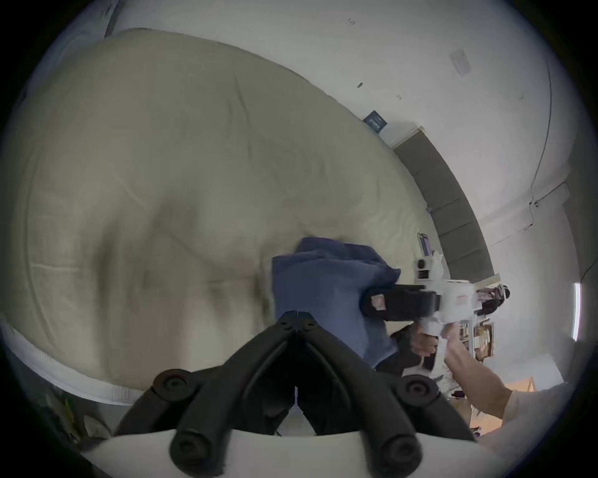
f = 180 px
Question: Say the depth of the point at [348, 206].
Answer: 34.4 centimeters

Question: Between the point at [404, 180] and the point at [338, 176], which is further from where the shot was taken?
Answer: the point at [404, 180]

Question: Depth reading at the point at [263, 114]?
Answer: 29.2 centimeters

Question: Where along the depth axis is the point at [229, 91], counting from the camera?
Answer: 26.1 centimeters

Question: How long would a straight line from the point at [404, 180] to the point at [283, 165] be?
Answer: 87.0 centimeters

